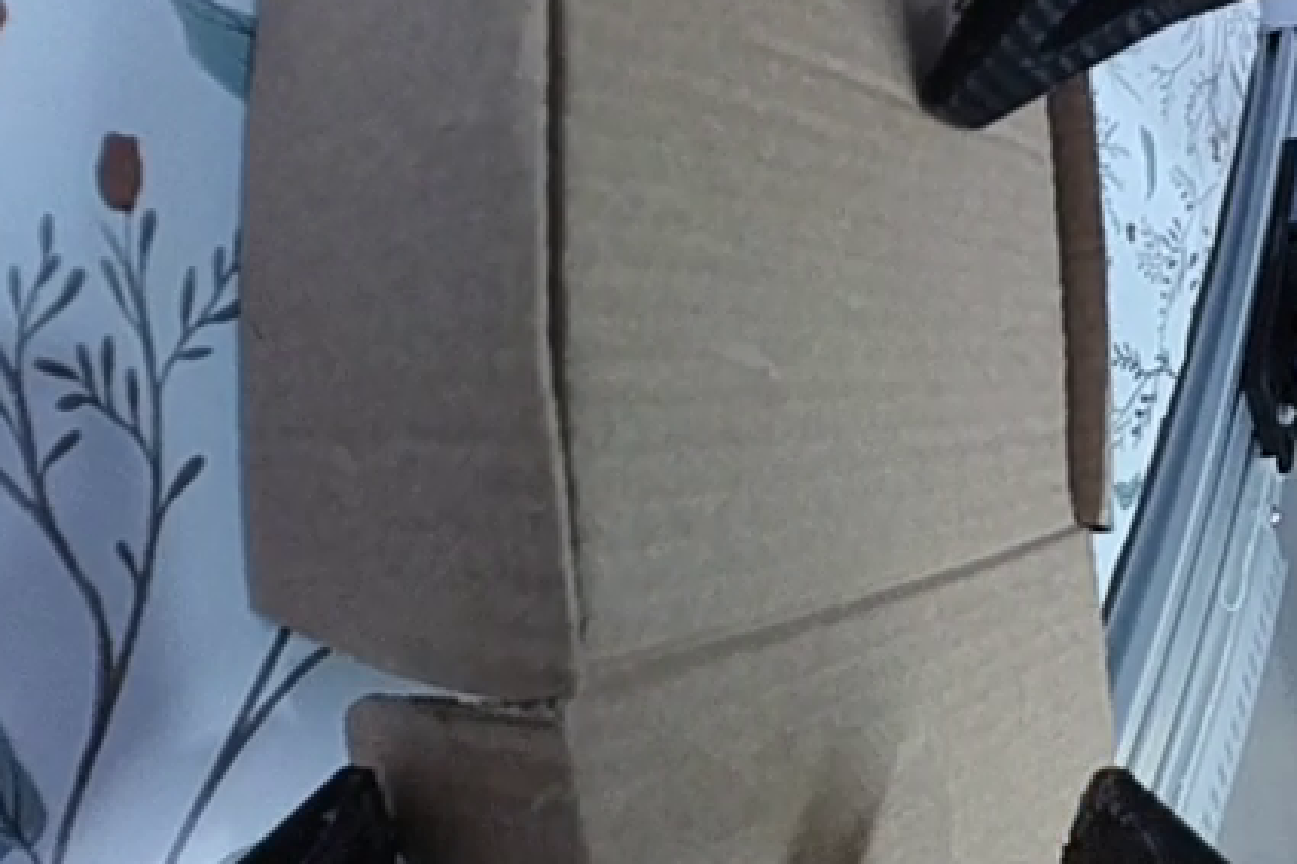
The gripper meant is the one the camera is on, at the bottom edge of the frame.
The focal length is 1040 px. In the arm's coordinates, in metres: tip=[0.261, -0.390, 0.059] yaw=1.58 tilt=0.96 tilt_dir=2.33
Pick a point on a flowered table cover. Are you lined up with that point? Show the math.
Flowered table cover: at (38, 712)
Going straight down, the gripper lands at: (733, 835)
Offset right in the image ≈ -0.054 m
Offset up in the image ≈ 0.004 m
Image right, in the arm's axes = (cos(yaw), sin(yaw)) = (cos(1.58), sin(1.58)) = (-0.009, 1.000)
Image up, in the arm's axes = (-sin(yaw), cos(yaw)) = (-1.000, -0.009)
Move = offset right · image right + offset up · image up = -0.054 · (-0.009, 1.000) + 0.004 · (-1.000, -0.009) = (-0.004, -0.054) m
Target = tip + move = (0.261, -0.390) + (-0.004, -0.054) = (0.257, -0.444) m
Length of the move = √((-0.004)² + (-0.054)²) = 0.054 m
Lined up (within 0.02 m)? 0.054 ≥ 0.02, so no
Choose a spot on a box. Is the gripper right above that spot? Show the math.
Box: at (660, 422)
Going straight down, the gripper lands at: (733, 835)
Offset right in the image ≈ -0.013 m
Offset up in the image ≈ 0.040 m
Image right, in the arm's axes = (cos(yaw), sin(yaw)) = (cos(1.58), sin(1.58)) = (-0.009, 1.000)
Image up, in the arm's axes = (-sin(yaw), cos(yaw)) = (-1.000, -0.009)
Move = offset right · image right + offset up · image up = -0.013 · (-0.009, 1.000) + 0.040 · (-1.000, -0.009) = (-0.040, -0.013) m
Target = tip + move = (0.261, -0.390) + (-0.040, -0.013) = (0.221, -0.403) m
Length of the move = √((-0.040)² + (-0.013)²) = 0.042 m
Lined up (within 0.02 m)? 0.042 ≥ 0.02, so no
